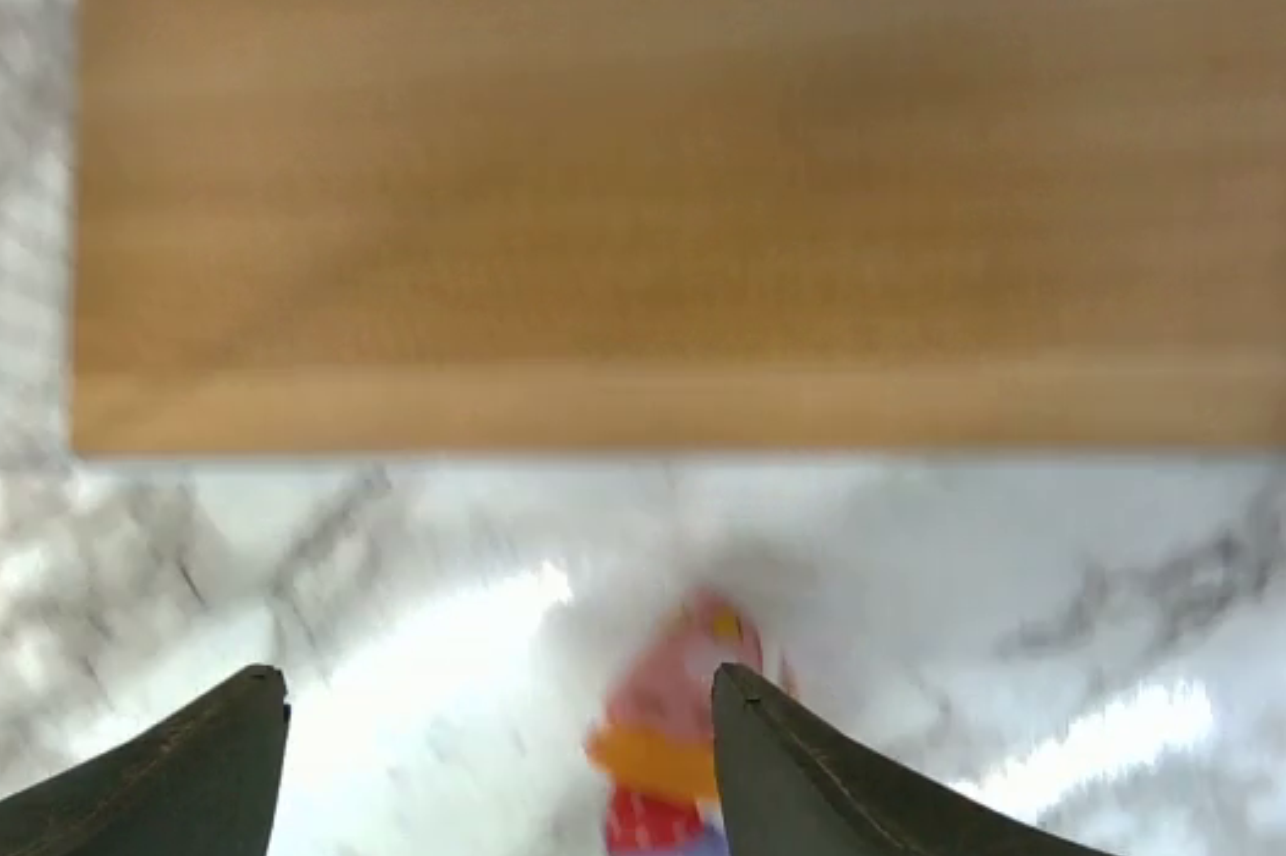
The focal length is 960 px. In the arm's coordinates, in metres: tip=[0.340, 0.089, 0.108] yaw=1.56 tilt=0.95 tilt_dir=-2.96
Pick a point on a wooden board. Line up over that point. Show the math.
Wooden board: pixel (443, 209)
Going straight down, the gripper lands at: (607, 659)
Offset right in the picture: about -0.034 m
Offset up in the picture: about 0.109 m
Picture right, in the arm's axes = (cos(yaw), sin(yaw)) = (cos(1.56), sin(1.56)) = (0.011, 1.000)
Picture up, in the arm's axes = (-sin(yaw), cos(yaw)) = (-1.000, 0.011)
Move = offset right * picture right + offset up * picture up = -0.034 * (0.011, 1.000) + 0.109 * (-1.000, 0.011) = (-0.109, -0.033) m
Goal = tip + move = (0.340, 0.089) + (-0.109, -0.033) = (0.231, 0.056) m
Length of the move = sqrt((-0.109)^2 + (-0.033)^2) = 0.114 m
Already lined up (within 0.02 m)? 0.114 >= 0.02, so no
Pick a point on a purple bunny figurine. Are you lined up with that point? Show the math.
Purple bunny figurine: pixel (666, 852)
Going straight down, the gripper lands at: (607, 659)
Offset right in the picture: about 0.014 m
Offset up in the picture: about -0.047 m
Picture right, in the arm's axes = (cos(yaw), sin(yaw)) = (cos(1.56), sin(1.56)) = (0.011, 1.000)
Picture up, in the arm's axes = (-sin(yaw), cos(yaw)) = (-1.000, 0.011)
Move = offset right * picture right + offset up * picture up = 0.014 * (0.011, 1.000) + (-0.047) * (-1.000, 0.011) = (0.047, 0.013) m
Goal = tip + move = (0.340, 0.089) + (0.047, 0.013) = (0.387, 0.102) m
Length of the move = sqrt(0.047^2 + 0.013^2) = 0.049 m
Lined up (within 0.02 m)? 0.049 >= 0.02, so no
